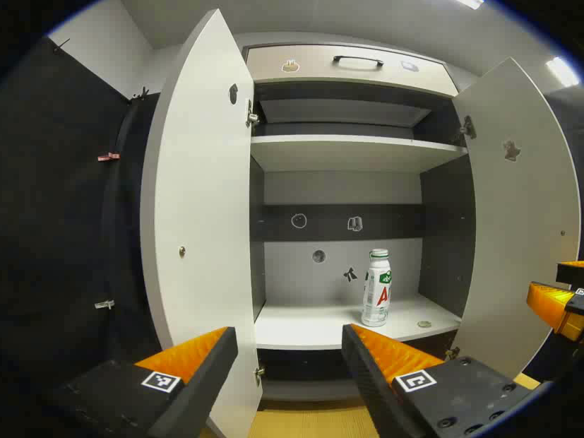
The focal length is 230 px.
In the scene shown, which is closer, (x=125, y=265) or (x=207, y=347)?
(x=207, y=347)

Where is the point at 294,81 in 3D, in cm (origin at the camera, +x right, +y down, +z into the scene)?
(0.7, -34.6, 41.5)

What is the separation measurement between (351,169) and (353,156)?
5.06 inches

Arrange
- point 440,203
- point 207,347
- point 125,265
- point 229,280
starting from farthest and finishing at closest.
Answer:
1. point 125,265
2. point 440,203
3. point 229,280
4. point 207,347

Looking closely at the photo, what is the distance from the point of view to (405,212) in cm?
67.4

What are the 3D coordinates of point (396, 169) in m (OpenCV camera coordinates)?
(0.324, -0.174, 0.633)

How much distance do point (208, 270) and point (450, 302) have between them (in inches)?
23.46

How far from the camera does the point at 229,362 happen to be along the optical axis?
123 mm

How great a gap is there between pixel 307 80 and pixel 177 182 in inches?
16.38

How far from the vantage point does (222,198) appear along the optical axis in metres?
0.27

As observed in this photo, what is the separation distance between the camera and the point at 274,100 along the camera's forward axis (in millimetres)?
512

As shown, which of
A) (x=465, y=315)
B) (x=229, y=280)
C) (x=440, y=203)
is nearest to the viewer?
(x=229, y=280)

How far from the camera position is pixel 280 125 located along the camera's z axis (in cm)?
67.8

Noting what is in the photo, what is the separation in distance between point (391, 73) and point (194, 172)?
50.8 cm

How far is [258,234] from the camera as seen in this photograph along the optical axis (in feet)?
1.92

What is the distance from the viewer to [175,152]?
162mm

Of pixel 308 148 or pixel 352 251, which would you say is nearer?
pixel 308 148

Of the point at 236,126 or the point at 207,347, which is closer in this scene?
the point at 207,347

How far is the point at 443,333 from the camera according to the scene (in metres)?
0.42

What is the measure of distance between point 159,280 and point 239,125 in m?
0.30

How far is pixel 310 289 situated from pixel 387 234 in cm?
31.5

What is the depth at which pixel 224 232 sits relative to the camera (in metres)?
0.28

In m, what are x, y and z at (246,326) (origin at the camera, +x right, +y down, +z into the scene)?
(-0.078, 0.213, 0.347)
